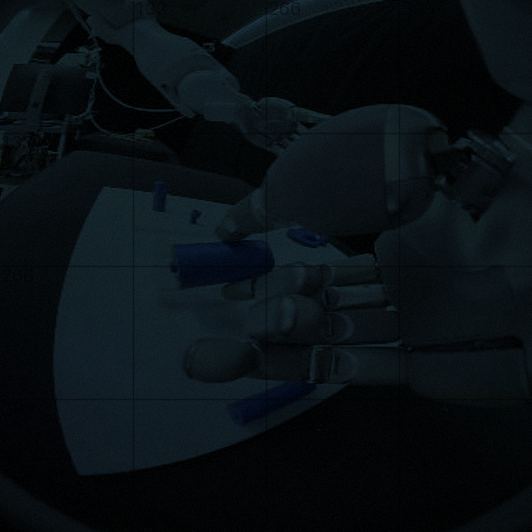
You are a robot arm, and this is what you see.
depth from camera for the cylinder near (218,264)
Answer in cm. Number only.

12.3

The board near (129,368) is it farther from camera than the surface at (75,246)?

No.

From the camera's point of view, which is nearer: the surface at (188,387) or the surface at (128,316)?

surface at (188,387)

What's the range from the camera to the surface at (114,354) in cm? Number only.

9.8

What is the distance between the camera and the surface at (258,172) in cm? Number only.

131.3

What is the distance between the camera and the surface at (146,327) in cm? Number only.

12.3

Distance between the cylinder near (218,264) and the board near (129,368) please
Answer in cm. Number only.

8.6

